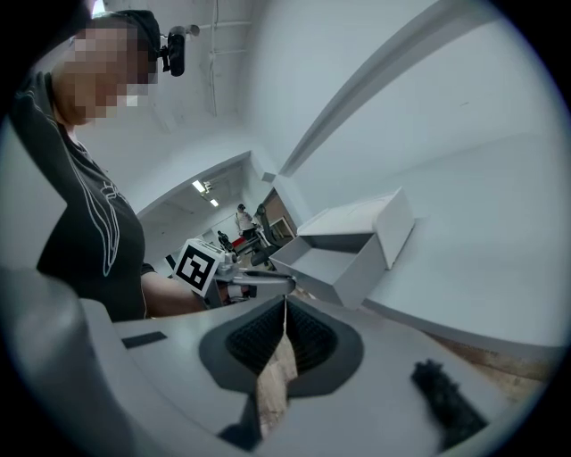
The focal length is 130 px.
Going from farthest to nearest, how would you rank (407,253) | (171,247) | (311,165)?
(171,247)
(311,165)
(407,253)

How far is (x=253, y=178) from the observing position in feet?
10.707

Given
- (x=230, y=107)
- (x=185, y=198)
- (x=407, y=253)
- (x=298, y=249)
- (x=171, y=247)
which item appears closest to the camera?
(x=407, y=253)

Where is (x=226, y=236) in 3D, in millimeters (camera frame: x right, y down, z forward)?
(-2516, 401, 5326)

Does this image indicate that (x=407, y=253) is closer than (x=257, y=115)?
Yes

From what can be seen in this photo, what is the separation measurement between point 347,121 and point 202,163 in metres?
1.958

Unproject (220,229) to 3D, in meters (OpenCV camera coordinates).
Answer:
(-2.857, 0.107, 5.512)

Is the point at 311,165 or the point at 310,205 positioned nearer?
the point at 311,165

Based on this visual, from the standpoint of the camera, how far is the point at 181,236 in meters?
4.834

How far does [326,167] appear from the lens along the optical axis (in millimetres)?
1370

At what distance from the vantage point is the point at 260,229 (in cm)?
313.9

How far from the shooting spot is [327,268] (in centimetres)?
26.8

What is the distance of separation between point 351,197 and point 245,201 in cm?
473.1

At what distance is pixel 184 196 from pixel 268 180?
3.382 meters

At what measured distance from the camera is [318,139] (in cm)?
123.0

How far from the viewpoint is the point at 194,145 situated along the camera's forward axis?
166.0 centimetres

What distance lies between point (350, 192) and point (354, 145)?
1.537 ft

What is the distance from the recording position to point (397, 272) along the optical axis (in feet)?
0.492

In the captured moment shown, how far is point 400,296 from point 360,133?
1191 millimetres

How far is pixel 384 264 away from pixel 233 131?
8.414 ft

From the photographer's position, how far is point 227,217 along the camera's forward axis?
5504mm

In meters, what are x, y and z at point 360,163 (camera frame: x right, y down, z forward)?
(0.641, -0.549, 1.014)

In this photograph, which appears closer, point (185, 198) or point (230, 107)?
point (230, 107)
